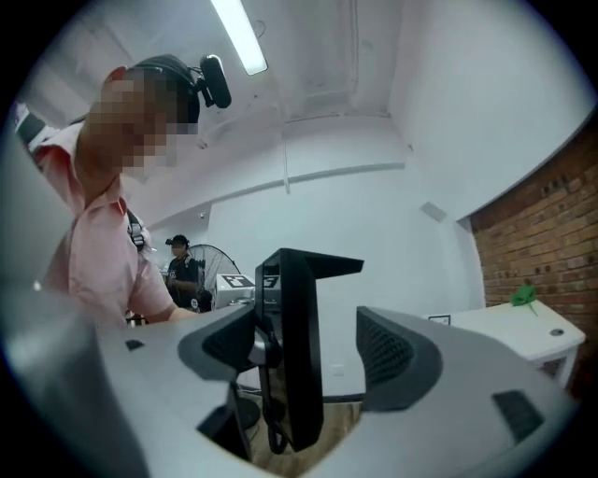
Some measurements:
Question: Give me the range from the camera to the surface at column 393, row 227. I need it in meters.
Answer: Roughly 1.094 m

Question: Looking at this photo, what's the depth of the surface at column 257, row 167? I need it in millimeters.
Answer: Roughly 1537 mm

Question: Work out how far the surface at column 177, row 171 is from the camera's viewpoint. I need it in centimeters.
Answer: Roughly 202.9 cm

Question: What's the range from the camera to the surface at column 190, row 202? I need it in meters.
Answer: Roughly 1.661 m

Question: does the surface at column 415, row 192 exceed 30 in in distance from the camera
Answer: Yep

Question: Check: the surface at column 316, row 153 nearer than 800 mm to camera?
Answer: Nope

